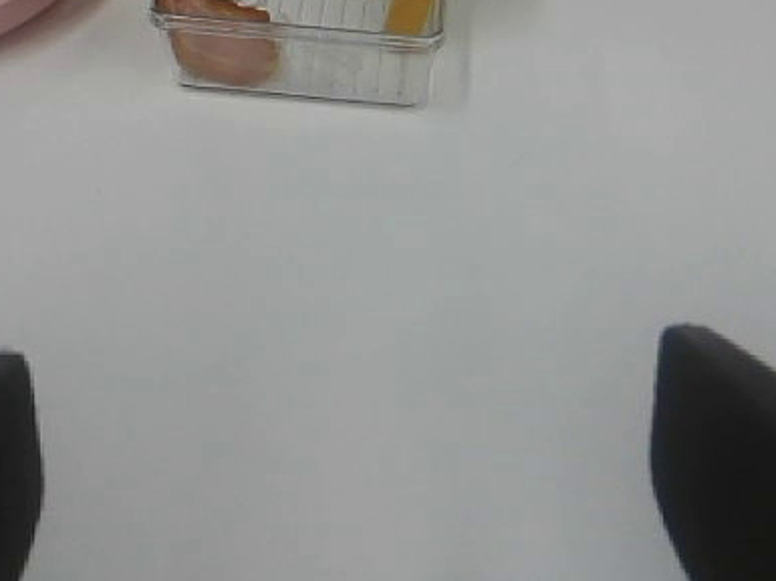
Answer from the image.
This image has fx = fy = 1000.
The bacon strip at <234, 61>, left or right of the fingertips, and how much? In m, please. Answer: Roughly 0.037 m left.
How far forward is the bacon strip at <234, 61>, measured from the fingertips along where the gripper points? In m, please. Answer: About 0.346 m, forward only.
